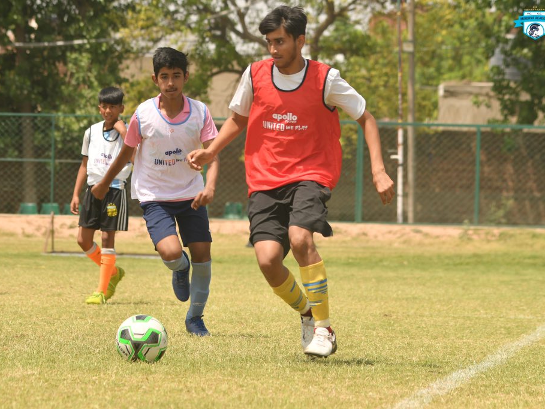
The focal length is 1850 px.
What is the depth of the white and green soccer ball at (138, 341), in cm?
1028.9
